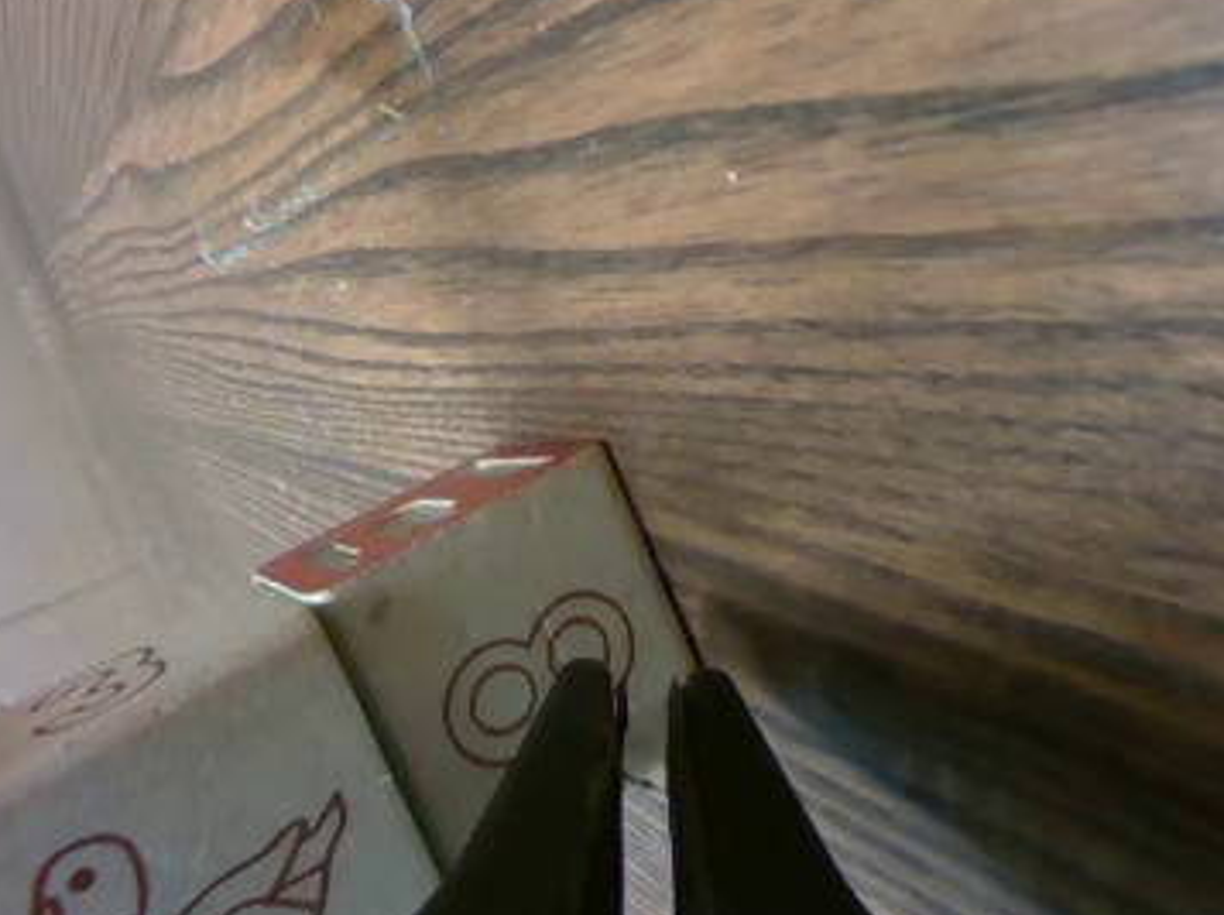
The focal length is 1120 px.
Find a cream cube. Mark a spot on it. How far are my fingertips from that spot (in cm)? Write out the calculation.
Where the fingertips would meet: pixel (673, 722), depth ≈ 9.5 cm
Cream cube: pixel (485, 580), depth ≈ 9.6 cm
Forward = object depth - fingertip depth = 9.6 - 9.5 = 0.1 cm
Right of the fingertips ≈ -1.6 cm
Down from the fingertips ≈ -1.2 cm
Distance = √(forward² + right² + down²) = √(0.1² + (-1.6)² + (-1.2)²) = 2.0 cm
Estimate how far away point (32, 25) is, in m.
0.276
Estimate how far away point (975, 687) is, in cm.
7.5
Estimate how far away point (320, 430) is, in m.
0.193
